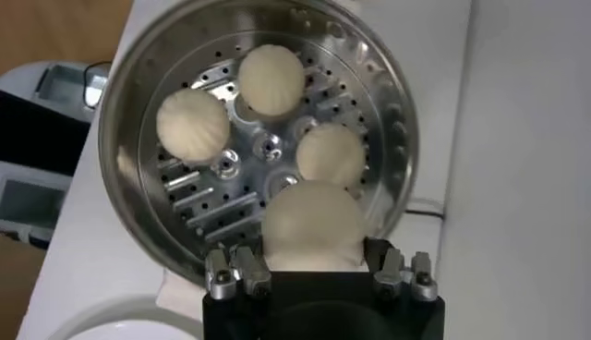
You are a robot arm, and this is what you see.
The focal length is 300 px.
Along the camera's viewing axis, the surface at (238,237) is 33.2 centimetres out.
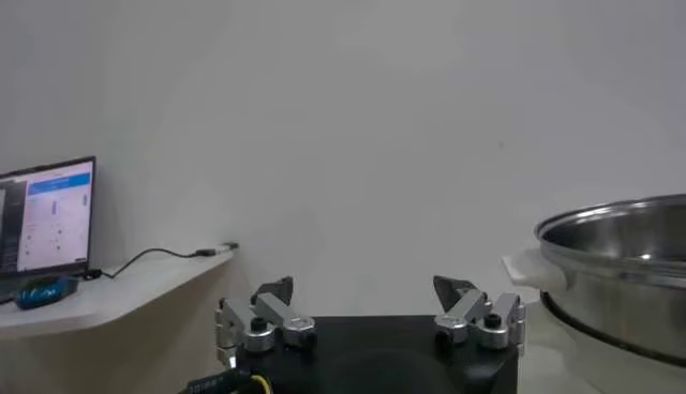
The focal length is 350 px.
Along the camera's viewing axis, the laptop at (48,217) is 73.0 centimetres out.
